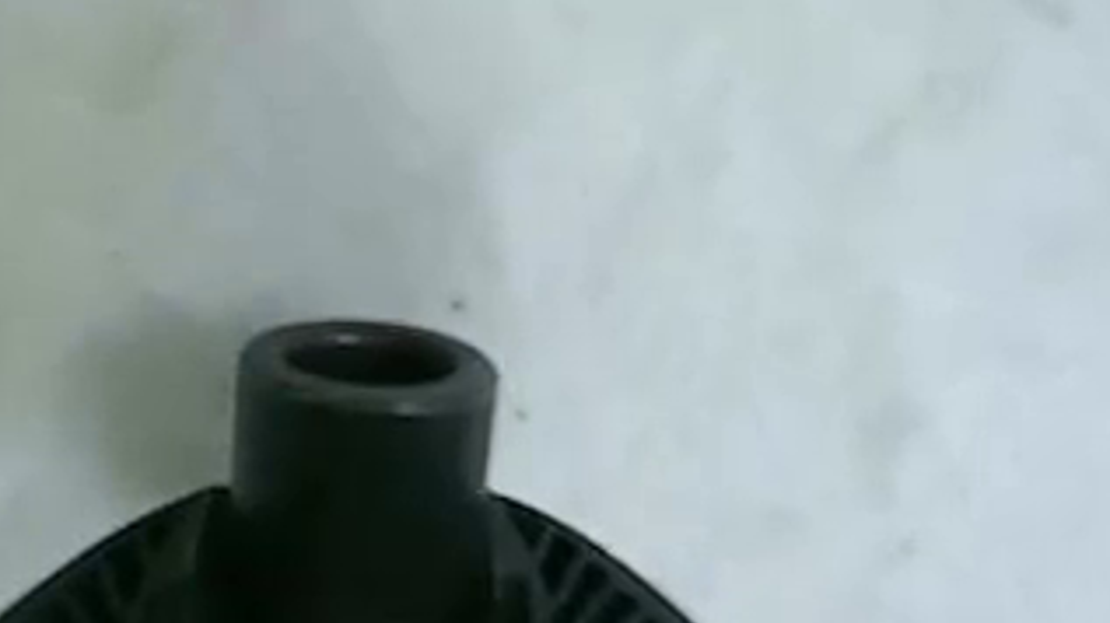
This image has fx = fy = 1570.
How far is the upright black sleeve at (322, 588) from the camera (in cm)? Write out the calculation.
Real size ~ 2.4 cm
Edges: (201, 588), (530, 588)
Size in pixels = 530 - 201 = 329 px
Distance = focal length * real size / size in pixels = 1570 * 2.4 / 329 = 11.5 cm
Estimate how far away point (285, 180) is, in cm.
12.4
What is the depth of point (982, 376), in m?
0.13
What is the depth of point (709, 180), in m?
0.12
